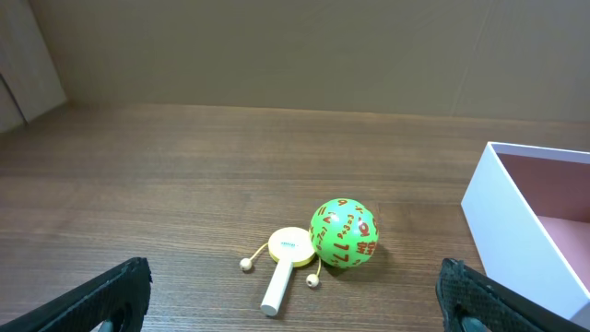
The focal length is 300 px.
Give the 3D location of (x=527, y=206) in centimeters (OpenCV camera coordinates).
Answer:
(18.8, 3.2, 24.0)

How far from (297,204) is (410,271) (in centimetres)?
15.1

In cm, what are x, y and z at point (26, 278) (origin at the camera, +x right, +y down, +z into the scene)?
(-25.8, 10.7, 28.4)

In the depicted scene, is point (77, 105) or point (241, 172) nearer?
point (241, 172)

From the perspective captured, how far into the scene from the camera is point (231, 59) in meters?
0.582

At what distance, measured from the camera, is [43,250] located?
0.312 metres

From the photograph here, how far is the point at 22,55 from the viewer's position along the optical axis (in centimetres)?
54.7

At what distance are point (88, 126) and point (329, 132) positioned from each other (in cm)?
44.7

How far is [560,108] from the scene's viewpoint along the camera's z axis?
22.95 inches

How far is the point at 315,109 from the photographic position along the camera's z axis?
2.057 feet

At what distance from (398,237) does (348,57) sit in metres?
0.365

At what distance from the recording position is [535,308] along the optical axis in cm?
6.3

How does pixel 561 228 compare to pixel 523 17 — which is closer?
pixel 561 228

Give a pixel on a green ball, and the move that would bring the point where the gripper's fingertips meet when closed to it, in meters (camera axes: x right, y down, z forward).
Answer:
(344, 233), offset (0.044, 0.025, 0.166)

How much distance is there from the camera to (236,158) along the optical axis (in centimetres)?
47.0

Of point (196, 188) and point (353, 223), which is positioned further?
point (196, 188)

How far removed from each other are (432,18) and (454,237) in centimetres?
38.5

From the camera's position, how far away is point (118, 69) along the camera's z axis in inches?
24.05

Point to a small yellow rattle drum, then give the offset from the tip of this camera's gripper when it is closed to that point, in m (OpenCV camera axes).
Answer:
(288, 254), offset (-0.006, 0.053, 0.203)
